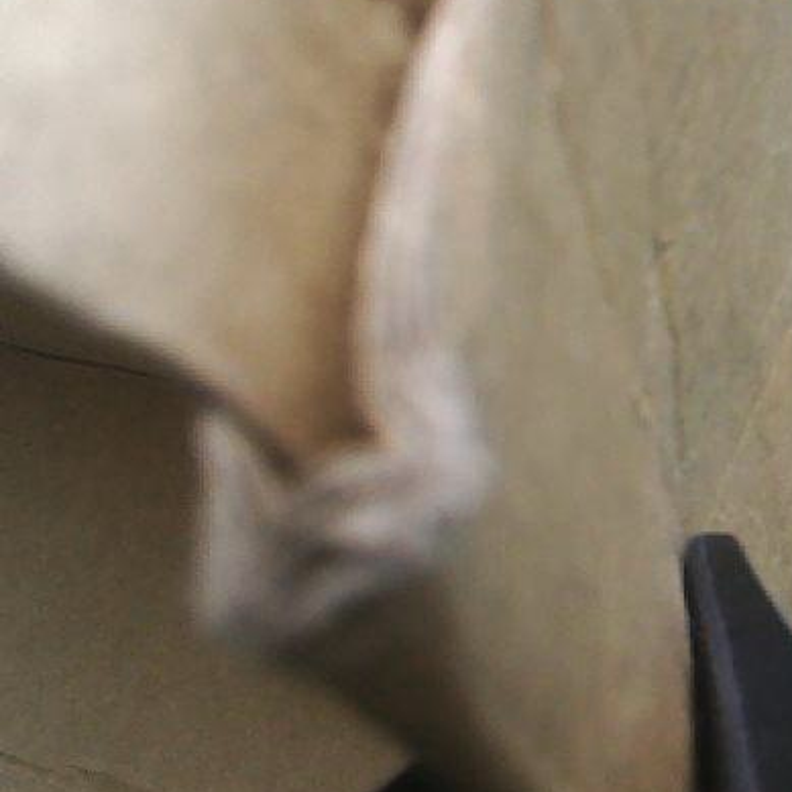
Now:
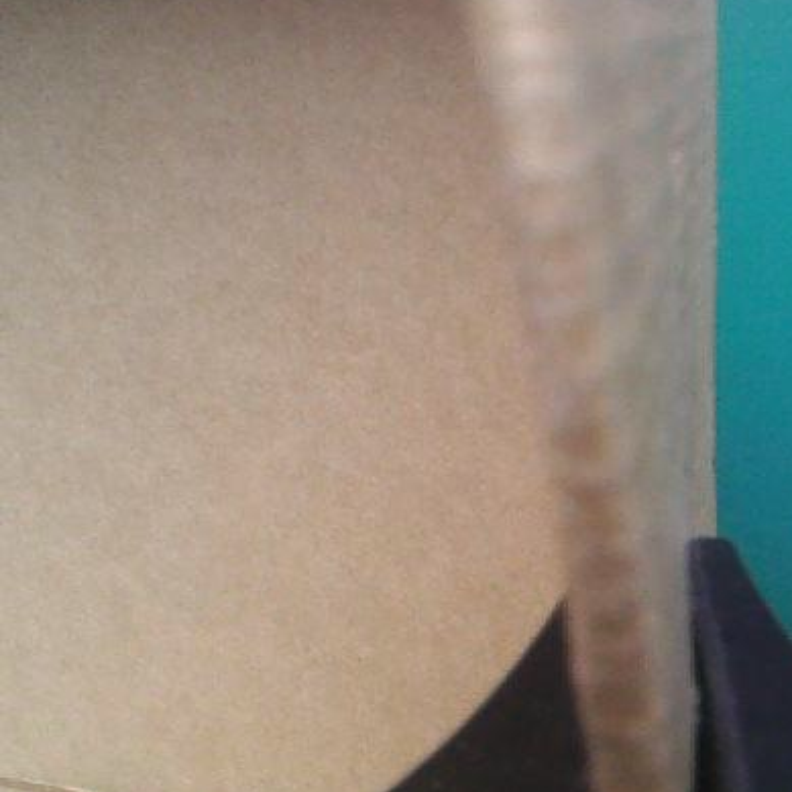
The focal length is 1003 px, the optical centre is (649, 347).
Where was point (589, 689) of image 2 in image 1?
on the gripper
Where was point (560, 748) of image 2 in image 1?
on the gripper
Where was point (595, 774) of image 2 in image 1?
on the gripper
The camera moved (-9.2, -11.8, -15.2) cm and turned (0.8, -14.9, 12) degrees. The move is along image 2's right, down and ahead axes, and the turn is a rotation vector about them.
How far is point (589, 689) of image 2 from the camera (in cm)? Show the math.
In image 1: it moves with the camera, so can't triangulate
Depth by eye ≈ 8.5 cm
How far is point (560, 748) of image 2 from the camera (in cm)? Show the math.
In image 1: it moves with the camera, so can't triangulate
Depth by eye ≈ 7.6 cm
